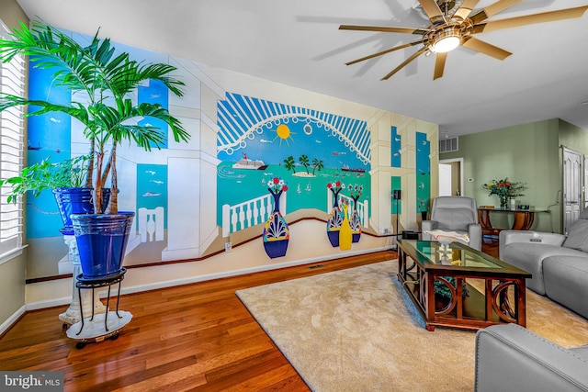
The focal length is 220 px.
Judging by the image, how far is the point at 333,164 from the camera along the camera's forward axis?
3809 mm

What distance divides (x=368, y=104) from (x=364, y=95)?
0.46 metres

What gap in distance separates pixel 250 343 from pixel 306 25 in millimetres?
2781

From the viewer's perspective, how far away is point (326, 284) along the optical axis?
2.64 metres

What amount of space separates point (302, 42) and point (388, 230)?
11.5ft

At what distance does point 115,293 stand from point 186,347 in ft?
4.50

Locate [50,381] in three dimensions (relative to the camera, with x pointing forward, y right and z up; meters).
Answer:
(1.26, -1.37, -1.04)

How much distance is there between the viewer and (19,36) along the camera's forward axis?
137 cm

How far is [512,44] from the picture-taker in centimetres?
240

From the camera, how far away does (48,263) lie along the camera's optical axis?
2129mm

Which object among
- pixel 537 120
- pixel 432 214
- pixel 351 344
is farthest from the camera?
pixel 537 120

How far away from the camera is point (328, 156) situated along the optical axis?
3.77 m

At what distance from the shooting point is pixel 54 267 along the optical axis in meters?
2.15

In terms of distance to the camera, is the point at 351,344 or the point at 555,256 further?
the point at 555,256

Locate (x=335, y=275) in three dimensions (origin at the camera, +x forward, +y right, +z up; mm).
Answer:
(2916, 543, -1038)

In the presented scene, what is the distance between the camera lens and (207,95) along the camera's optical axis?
2844 millimetres

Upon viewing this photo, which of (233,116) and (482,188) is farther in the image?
(482,188)

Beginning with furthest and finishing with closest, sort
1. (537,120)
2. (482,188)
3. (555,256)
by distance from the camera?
(482,188), (537,120), (555,256)

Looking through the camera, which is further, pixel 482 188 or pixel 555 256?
pixel 482 188

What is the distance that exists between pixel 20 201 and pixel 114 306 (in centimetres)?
123

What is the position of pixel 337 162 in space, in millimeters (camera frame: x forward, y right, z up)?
(3842, 746, 581)

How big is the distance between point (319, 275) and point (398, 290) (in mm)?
942

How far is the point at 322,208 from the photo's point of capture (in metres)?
3.71
